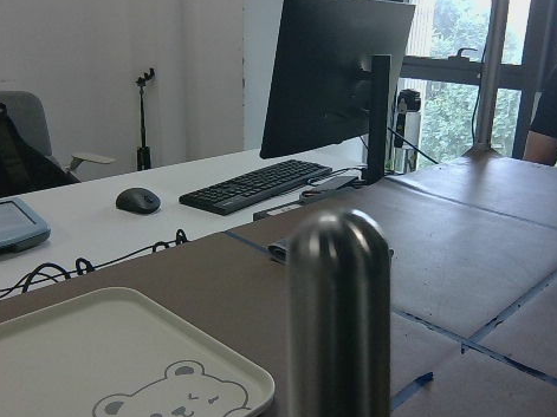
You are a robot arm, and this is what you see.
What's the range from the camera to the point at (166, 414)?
44.1 centimeters
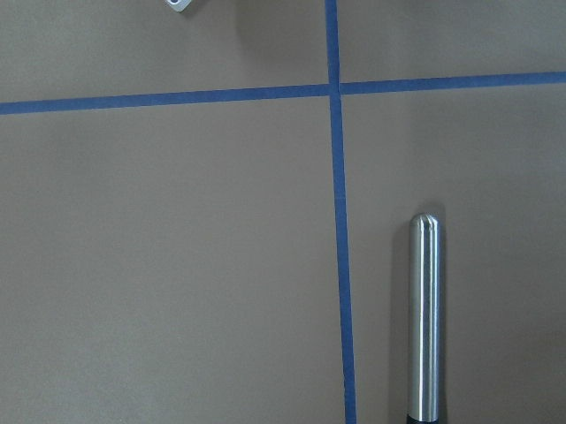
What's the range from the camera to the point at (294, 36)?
34.9 centimeters
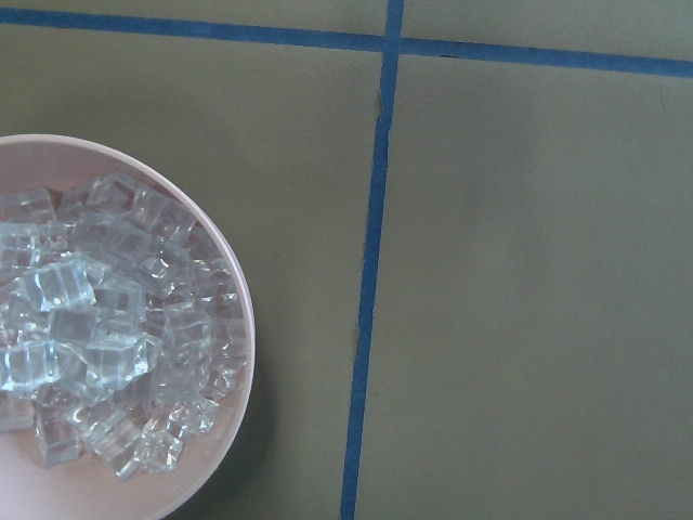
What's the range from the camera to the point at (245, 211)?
32.8 centimeters
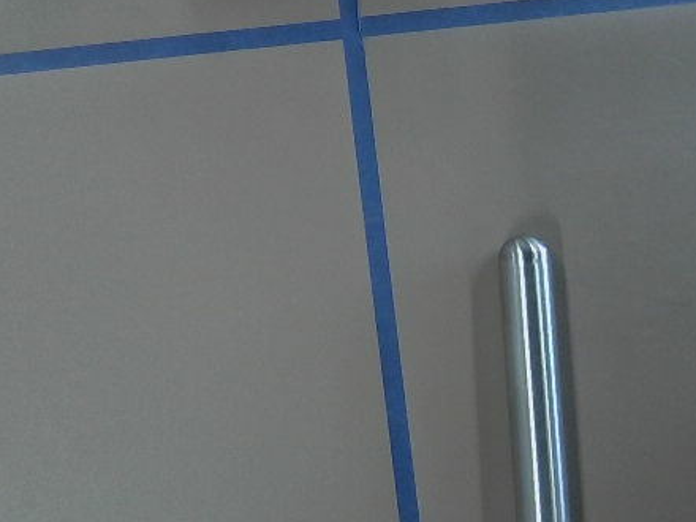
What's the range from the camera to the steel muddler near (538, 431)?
35.3 centimeters
